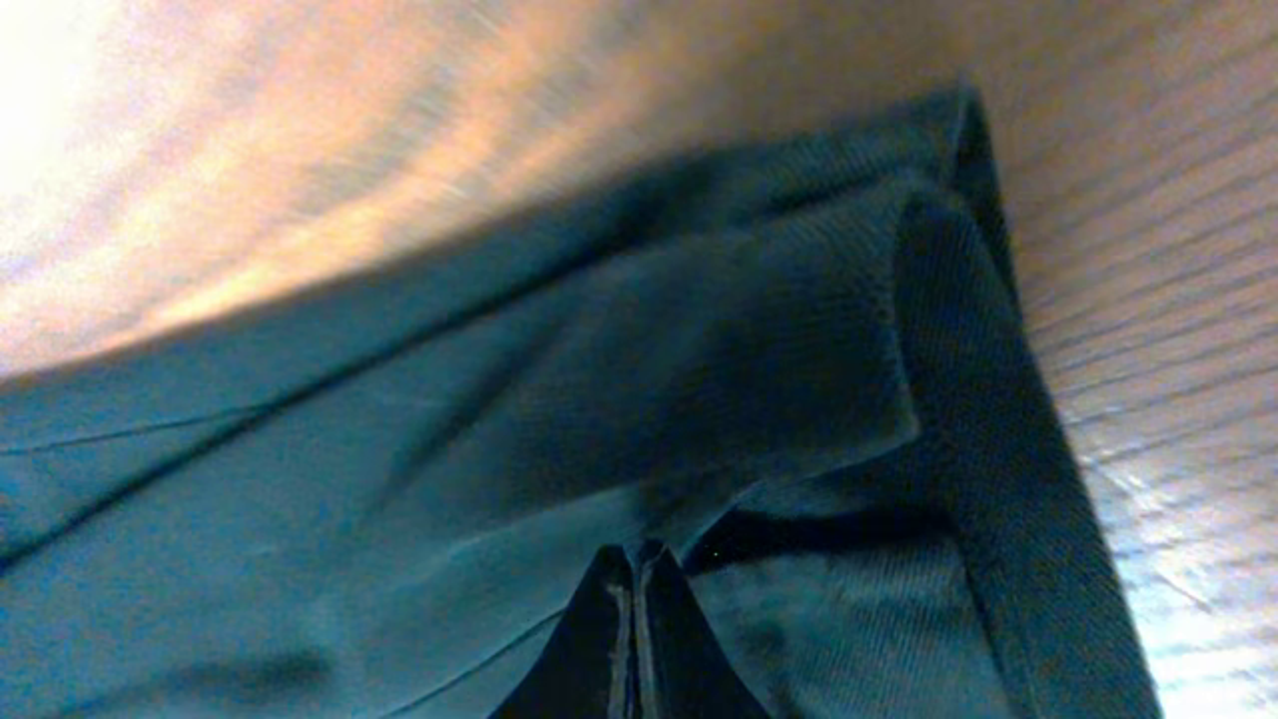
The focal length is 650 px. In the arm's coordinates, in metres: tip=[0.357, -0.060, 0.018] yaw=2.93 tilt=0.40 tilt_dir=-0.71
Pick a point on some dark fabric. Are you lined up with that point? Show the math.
Dark fabric: pixel (707, 368)
Where the gripper would land: (677, 524)
Error right in the image ≈ 0.005 m
Error up in the image ≈ 0.029 m
Image right, in the arm's axes = (cos(yaw), sin(yaw)) = (cos(2.93), sin(2.93)) = (-0.978, 0.210)
Image up, in the arm's axes = (-sin(yaw), cos(yaw)) = (-0.210, -0.978)
Move = error right * image right + error up * image up = 0.005 * (-0.978, 0.210) + 0.029 * (-0.210, -0.978) = (-0.011, -0.027) m
Target = tip + move = (0.357, -0.060) + (-0.011, -0.027) = (0.346, -0.087) m
Length of the move = sqrt((-0.011)^2 + (-0.027)^2) = 0.029 m
Lined up (within 0.02 m)? 0.029 >= 0.02, so no
